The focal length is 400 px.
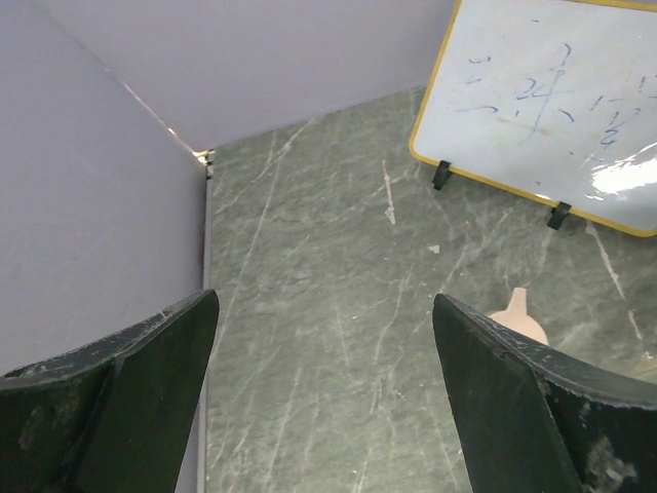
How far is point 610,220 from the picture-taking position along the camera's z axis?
0.436 m

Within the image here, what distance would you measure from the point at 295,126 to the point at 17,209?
408 millimetres

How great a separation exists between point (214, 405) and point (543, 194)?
48.1 cm

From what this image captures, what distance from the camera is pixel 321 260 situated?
551 millimetres

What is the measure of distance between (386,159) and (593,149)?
254mm

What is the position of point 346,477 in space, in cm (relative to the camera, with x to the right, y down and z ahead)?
(2.1, 25.1, 44.0)

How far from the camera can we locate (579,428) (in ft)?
0.207

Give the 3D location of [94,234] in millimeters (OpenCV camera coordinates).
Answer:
(-262, -16, 449)

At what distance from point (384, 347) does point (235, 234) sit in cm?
28.2

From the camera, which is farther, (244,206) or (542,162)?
(244,206)

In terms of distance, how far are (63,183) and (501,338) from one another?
46.5 centimetres

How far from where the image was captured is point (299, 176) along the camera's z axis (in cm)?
61.8

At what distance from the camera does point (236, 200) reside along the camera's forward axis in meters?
0.636

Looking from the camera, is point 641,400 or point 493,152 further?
point 493,152

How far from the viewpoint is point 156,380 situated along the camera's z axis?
98 millimetres

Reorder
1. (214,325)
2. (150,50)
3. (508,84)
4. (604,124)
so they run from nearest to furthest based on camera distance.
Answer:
(214,325) → (604,124) → (508,84) → (150,50)

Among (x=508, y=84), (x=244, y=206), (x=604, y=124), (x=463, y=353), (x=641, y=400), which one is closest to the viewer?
(x=641, y=400)

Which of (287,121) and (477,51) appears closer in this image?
(477,51)

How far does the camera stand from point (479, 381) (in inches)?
4.08

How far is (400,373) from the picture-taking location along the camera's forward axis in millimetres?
465

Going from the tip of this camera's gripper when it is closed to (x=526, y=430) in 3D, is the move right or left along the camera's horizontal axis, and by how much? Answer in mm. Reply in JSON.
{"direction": "right", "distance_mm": 39}

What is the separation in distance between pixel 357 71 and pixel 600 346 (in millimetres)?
467

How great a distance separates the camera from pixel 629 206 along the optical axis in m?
0.426

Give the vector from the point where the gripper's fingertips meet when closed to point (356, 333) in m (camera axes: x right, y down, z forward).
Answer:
(0.035, 0.085, 0.349)

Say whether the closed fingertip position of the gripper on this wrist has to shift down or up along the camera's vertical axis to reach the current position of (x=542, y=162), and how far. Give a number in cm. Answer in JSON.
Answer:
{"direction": "up", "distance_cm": 11.9}

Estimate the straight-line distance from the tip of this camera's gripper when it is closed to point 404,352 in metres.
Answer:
0.351

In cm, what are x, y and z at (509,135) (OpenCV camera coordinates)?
(21.6, -13.5, 47.4)
